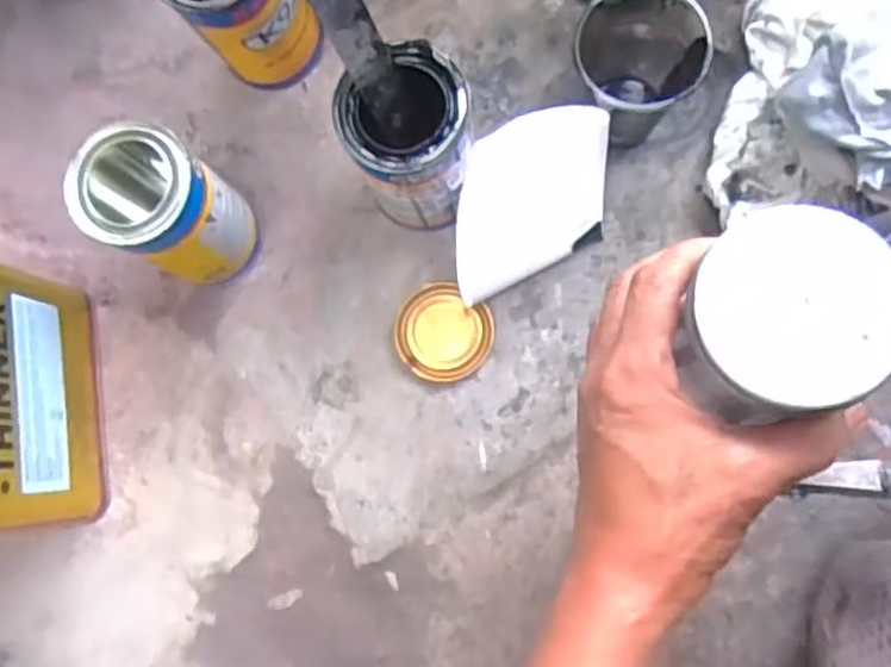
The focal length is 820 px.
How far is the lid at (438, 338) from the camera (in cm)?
55.1
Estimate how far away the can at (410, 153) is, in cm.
51.0
